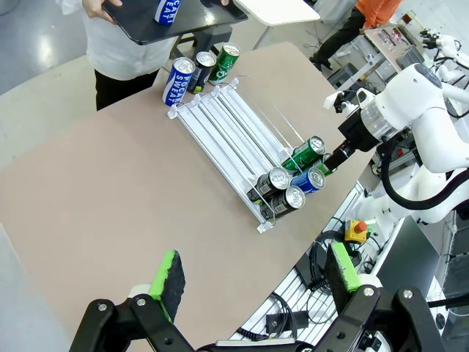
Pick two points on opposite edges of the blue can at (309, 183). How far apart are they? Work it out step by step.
True span: about 5.2 cm
Endpoints: (303, 172), (314, 192)
Span in the image = sqrt((314 - 303)^2 + (192 - 172)^2) = 23 px
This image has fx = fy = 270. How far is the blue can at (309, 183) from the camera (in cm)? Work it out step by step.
Distance = focal length * true span / span in the image = 270 * 5.2 / 23 = 61.0 cm
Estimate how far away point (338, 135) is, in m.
0.91
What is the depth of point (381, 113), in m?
0.45
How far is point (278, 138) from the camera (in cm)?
77.3
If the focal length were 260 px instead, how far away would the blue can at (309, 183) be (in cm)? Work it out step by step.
Distance = focal length * true span / span in the image = 260 * 5.2 / 23 = 58.8 cm
